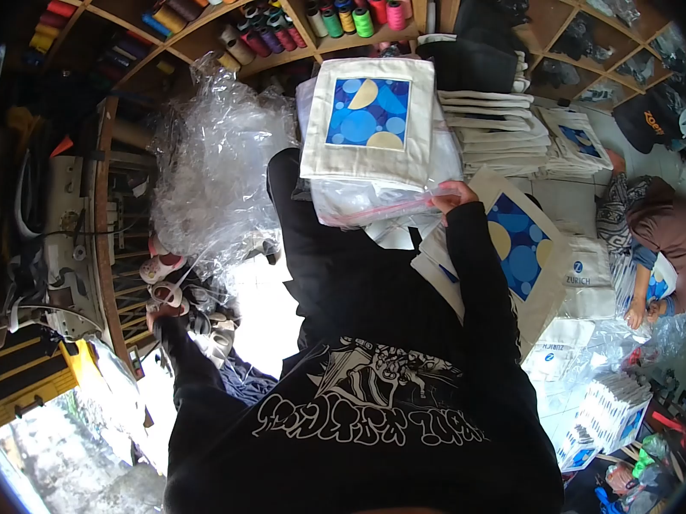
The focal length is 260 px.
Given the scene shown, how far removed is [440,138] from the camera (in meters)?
0.444

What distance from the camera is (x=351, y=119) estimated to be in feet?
1.540

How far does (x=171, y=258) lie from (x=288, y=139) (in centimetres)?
67.9

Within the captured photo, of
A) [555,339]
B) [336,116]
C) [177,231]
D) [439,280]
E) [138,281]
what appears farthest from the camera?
[138,281]

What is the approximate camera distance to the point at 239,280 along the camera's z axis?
1124 millimetres

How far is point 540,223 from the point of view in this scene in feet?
1.365

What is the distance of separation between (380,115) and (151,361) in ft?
6.351

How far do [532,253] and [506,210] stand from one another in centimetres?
9.9

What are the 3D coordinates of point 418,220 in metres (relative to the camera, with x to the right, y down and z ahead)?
(0.286, -0.140, 0.968)

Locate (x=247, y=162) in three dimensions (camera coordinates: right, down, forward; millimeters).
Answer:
(-278, -276, 696)

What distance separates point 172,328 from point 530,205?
2.594 ft

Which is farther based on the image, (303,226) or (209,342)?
(209,342)

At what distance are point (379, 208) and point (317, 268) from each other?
6.44 inches

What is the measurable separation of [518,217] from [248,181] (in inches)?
26.60

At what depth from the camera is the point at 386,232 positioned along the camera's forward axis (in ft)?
3.234

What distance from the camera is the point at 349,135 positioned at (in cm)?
47.3

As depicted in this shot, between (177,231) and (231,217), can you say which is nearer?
(231,217)

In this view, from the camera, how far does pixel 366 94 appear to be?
45.1 centimetres

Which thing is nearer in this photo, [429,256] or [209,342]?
[429,256]

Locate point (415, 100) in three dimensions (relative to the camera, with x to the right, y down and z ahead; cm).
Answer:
(14.2, -30.8, 43.6)

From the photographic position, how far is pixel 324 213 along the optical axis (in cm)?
49.3

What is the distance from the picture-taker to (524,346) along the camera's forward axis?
14.39 inches

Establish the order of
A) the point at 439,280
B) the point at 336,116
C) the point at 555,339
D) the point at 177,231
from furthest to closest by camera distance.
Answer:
the point at 177,231 > the point at 555,339 > the point at 336,116 > the point at 439,280
